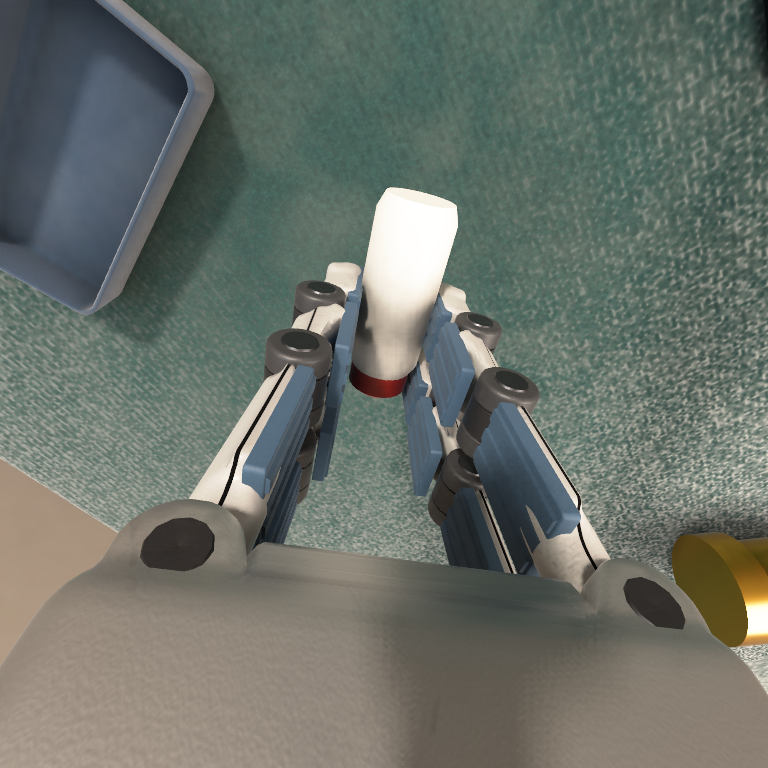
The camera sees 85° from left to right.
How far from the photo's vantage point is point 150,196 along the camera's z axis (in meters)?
0.230

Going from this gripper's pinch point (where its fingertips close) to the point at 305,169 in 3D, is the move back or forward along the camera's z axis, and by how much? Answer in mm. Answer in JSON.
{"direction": "forward", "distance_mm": 103}

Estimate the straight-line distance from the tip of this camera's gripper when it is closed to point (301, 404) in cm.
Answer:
7.1

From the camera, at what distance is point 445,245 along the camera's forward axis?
126 mm

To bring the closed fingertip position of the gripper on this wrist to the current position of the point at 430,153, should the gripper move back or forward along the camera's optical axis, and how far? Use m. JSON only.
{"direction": "forward", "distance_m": 0.098}

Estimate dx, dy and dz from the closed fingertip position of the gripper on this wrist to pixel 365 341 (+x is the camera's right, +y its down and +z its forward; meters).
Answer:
(-0.007, -0.005, -0.006)

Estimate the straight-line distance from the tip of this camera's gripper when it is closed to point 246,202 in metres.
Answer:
0.176

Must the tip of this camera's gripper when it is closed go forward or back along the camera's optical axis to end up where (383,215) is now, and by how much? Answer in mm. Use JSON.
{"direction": "back", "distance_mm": 26}

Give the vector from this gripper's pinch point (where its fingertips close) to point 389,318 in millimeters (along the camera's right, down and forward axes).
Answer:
(1, -11, -14)

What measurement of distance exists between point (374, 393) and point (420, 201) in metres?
0.067

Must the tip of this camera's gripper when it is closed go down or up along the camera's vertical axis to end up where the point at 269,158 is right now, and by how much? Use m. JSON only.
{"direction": "up", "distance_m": 0.124}

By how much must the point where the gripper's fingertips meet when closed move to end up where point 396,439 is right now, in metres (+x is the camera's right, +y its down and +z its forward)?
(0.011, 0.059, 0.221)

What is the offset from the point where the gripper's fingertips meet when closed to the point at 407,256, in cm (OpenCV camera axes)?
(0.7, -2.8, -2.5)

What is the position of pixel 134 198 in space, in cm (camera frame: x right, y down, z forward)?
(-15.4, -11.4, 25.7)

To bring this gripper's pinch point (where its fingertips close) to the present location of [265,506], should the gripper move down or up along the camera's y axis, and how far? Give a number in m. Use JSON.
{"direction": "down", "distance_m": 0.029}

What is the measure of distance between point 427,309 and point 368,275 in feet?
0.073

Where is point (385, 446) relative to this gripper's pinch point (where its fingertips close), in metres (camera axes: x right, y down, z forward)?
(0.001, 0.066, 0.225)

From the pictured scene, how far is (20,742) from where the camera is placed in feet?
0.104

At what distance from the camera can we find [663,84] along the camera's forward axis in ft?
0.754

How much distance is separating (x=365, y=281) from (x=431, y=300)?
22 millimetres
